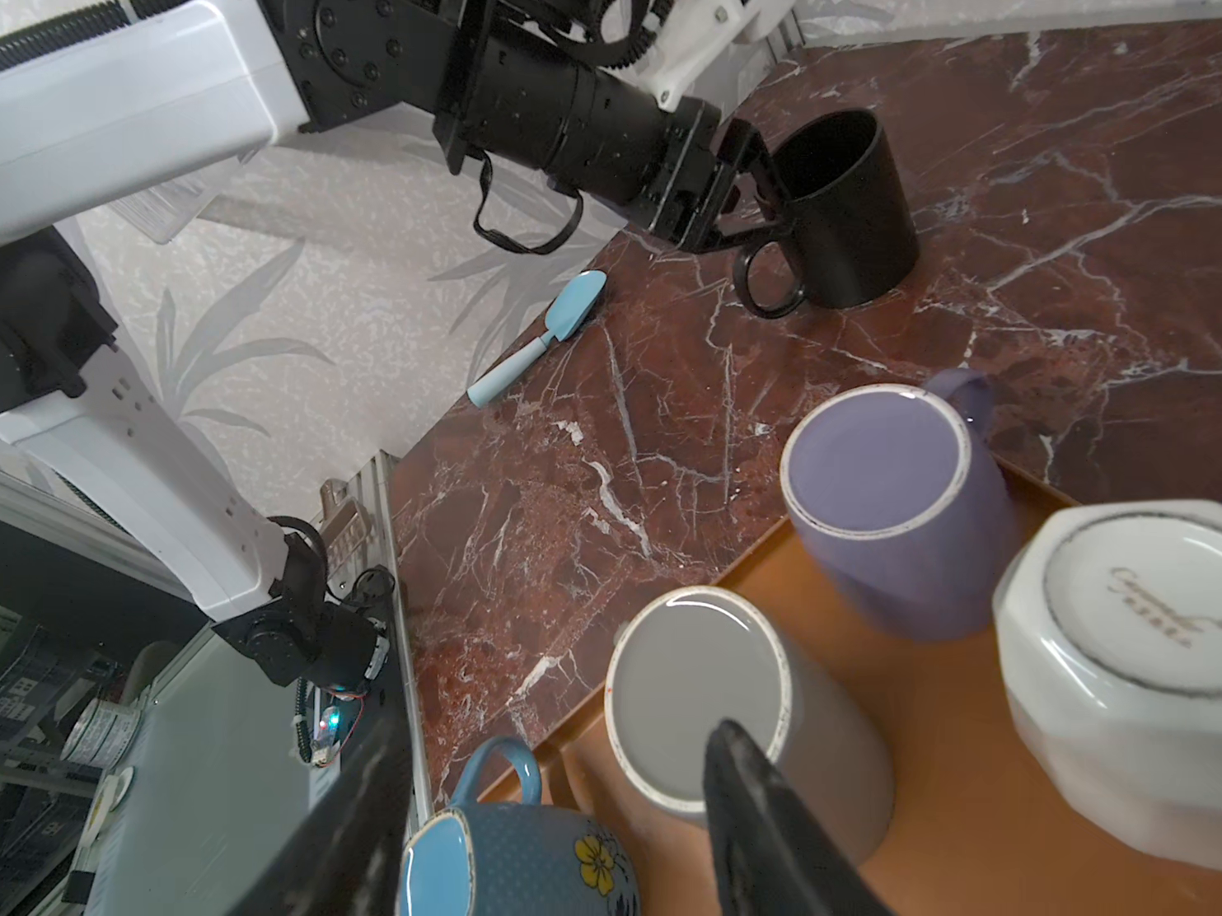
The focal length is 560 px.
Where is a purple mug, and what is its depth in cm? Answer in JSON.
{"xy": [891, 481], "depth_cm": 22.9}
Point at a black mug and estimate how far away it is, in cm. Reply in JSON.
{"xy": [842, 231], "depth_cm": 36.0}
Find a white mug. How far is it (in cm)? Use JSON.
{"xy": [1177, 639], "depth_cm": 14.0}
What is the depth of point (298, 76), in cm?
24.3
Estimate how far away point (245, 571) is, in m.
0.396
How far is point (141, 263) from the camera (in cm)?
59.6
